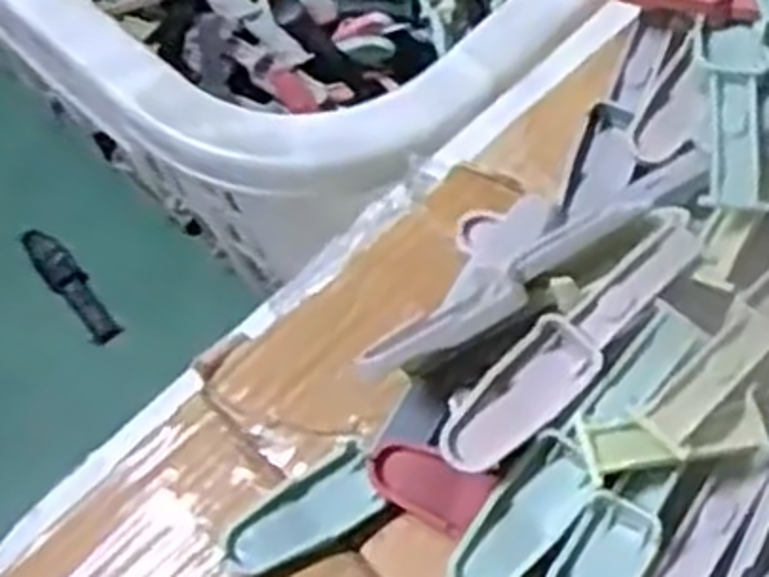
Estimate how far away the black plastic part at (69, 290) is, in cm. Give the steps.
Opposite edges: (28, 229), (112, 341)
Physical size ≈ 9.8 cm
Size in the image = √((112 - 28)² + (341 - 229)²) = 140 px
Focal length ≈ 1210 px
Depth = focal length × physical size / size in the image = 1210 × 9.8 / 140 = 84.7 cm
